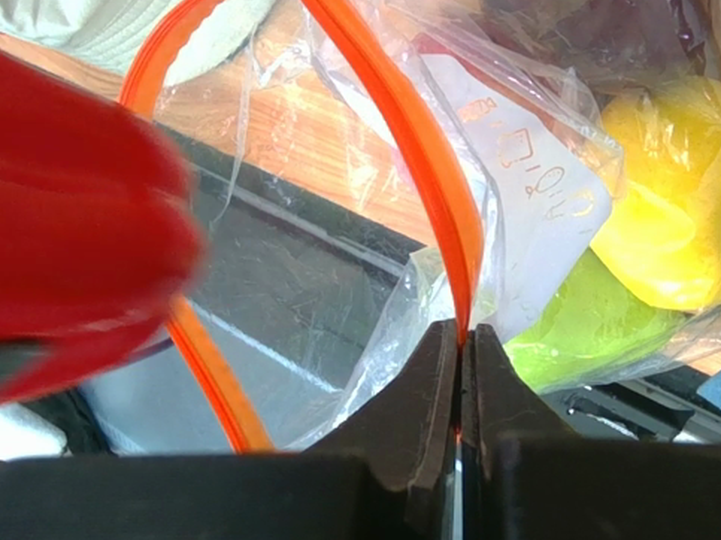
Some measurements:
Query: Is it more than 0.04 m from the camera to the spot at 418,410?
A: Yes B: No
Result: A
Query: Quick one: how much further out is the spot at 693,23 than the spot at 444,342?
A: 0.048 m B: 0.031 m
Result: A
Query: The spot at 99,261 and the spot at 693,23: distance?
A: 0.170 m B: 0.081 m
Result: A
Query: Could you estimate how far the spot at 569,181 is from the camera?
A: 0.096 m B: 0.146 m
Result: B
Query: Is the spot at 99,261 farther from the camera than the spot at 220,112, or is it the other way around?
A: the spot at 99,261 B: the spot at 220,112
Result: B
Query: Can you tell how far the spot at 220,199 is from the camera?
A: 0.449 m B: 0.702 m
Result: A
